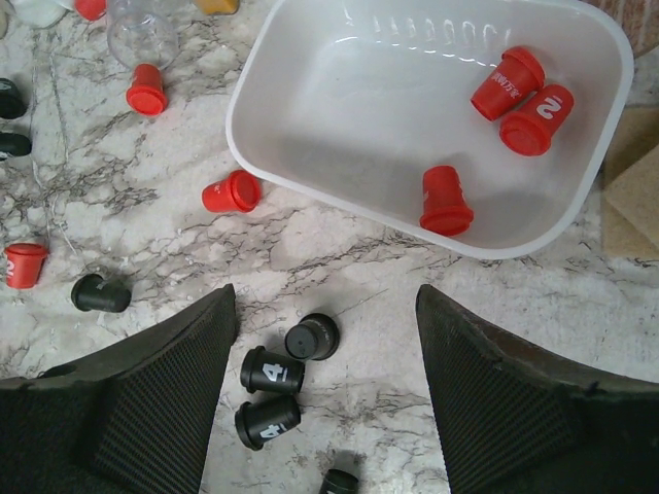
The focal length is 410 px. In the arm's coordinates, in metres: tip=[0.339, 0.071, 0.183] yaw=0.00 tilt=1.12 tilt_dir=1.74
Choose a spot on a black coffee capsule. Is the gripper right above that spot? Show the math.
Black coffee capsule: pixel (262, 422)
Going straight down, the gripper lands at: (397, 318)
Error right in the picture ≈ -0.098 m
Error up in the picture ≈ -0.076 m
Picture right, in the arm's axes = (cos(yaw), sin(yaw)) = (cos(0.00), sin(0.00)) = (1.000, 0.000)
Picture up, in the arm's axes = (-sin(yaw), cos(yaw)) = (0.000, 1.000)
Move = error right × picture right + error up × picture up = -0.098 × (1.000, 0.000) + (-0.076) × (0.000, 1.000) = (-0.098, -0.076) m
New position = tip + move = (0.339, 0.071) + (-0.098, -0.076) = (0.241, -0.005) m
Distance to move = √((-0.098)² + (-0.076)²) = 0.124 m
Lined up (within 0.02 m)? 0.124 ≥ 0.02, so no
